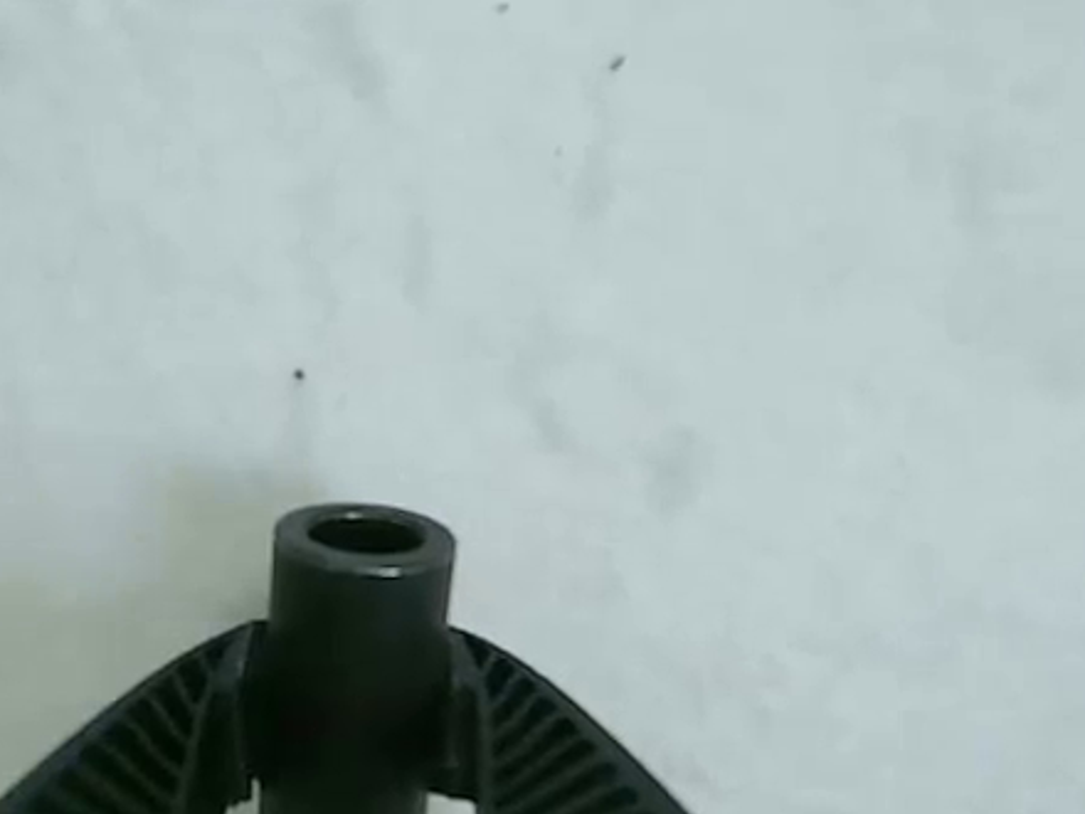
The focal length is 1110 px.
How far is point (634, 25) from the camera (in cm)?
12.8
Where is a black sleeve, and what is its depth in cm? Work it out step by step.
Location: (358, 580)
Endpoints: (257, 689), (452, 689)
Size in the image = 452 − 257 = 195 px
Actual size ≈ 2.1 cm
Distance = focal length × actual size / size in the image = 1110 × 2.1 / 195 = 12.0 cm
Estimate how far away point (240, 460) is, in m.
0.133
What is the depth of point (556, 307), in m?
0.132
